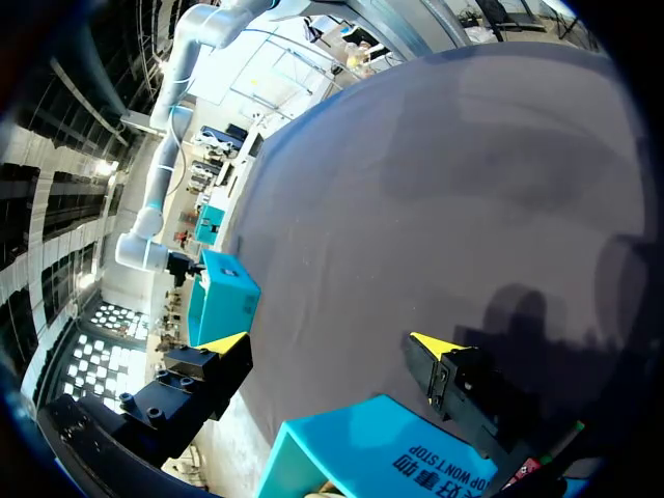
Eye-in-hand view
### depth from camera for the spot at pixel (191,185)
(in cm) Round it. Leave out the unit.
593

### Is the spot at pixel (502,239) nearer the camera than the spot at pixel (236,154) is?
Yes

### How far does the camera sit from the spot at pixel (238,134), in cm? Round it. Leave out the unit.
358

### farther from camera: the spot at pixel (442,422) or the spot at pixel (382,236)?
spot at pixel (382,236)

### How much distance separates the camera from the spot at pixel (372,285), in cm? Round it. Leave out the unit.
29

